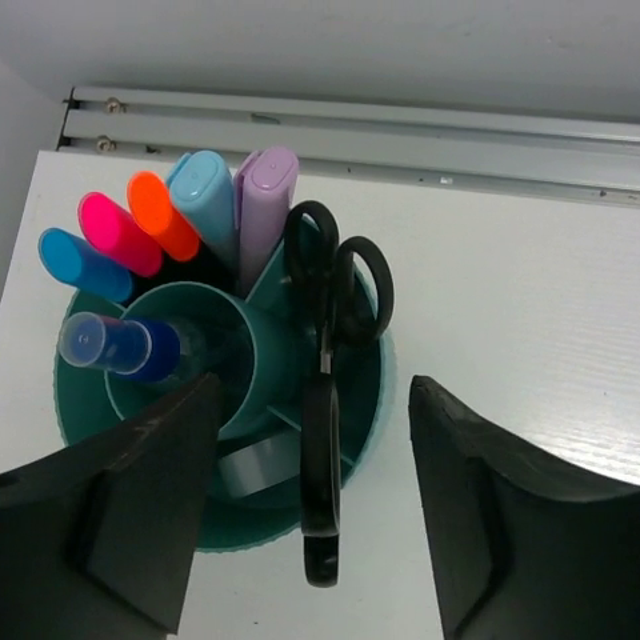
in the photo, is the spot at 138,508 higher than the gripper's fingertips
No.
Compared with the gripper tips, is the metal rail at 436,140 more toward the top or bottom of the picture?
The metal rail at 436,140 is nearer the top of the picture than the gripper tips.
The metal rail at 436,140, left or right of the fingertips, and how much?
Should be 7.0 cm to the right.
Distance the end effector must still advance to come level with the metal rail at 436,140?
That'd be 21.0 cm.
